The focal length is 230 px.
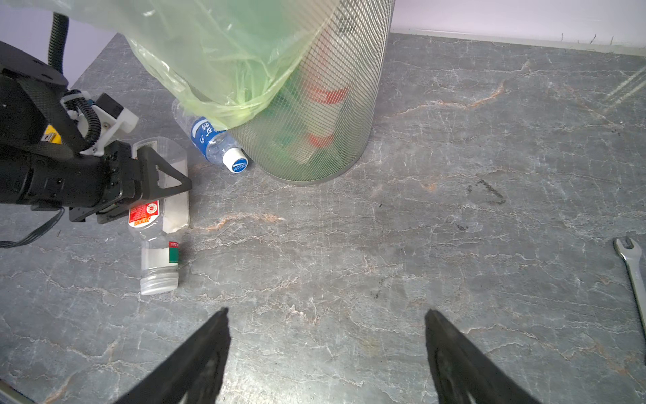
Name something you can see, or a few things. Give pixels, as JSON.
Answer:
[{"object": "clear red-labelled plastic bottle", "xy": [159, 255]}]

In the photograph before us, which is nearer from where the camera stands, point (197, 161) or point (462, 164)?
point (462, 164)

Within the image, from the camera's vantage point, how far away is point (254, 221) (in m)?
0.34

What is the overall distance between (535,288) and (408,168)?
204mm

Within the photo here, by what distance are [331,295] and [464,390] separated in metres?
0.23

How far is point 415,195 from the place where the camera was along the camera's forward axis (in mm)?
331

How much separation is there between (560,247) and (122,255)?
61.6cm

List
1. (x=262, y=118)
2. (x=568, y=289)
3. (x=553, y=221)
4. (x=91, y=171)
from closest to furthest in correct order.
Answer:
1. (x=262, y=118)
2. (x=91, y=171)
3. (x=568, y=289)
4. (x=553, y=221)

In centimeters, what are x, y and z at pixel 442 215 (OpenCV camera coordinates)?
(16.5, 2.5, 31.6)

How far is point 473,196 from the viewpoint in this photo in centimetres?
32.0

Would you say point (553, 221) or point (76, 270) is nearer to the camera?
point (553, 221)

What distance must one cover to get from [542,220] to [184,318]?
0.49 metres

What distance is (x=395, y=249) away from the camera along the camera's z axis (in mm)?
306

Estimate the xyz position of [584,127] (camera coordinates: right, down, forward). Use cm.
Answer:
(39.2, -9.7, 34.0)

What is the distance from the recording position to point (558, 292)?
268mm

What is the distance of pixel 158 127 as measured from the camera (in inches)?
17.31

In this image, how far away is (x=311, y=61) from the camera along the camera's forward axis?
0.552 ft

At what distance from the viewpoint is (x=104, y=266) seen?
0.35m
